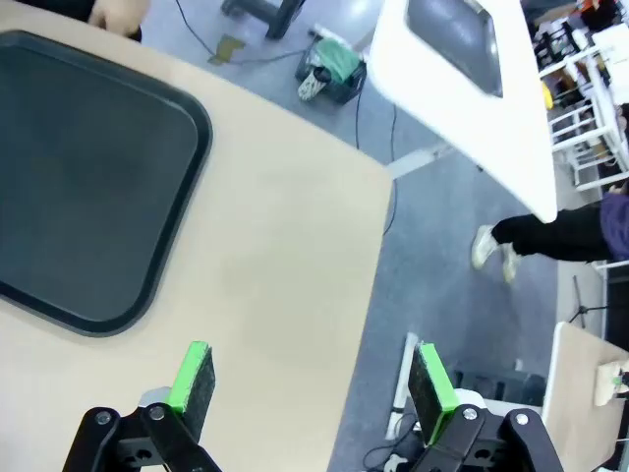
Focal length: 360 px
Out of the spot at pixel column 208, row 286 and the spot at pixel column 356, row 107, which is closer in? Should be the spot at pixel column 208, row 286.
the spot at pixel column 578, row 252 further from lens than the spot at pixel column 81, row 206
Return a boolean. True
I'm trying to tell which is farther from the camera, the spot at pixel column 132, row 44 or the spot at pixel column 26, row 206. the spot at pixel column 132, row 44
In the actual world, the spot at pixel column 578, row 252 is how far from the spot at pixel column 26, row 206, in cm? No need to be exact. Somewhere around 185 cm.
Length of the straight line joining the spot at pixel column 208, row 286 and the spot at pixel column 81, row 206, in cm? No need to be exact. Close to 15 cm.
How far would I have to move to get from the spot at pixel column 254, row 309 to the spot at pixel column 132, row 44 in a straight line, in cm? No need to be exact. Looks like 34 cm.
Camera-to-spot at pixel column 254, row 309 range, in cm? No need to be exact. Estimated at 35 cm.
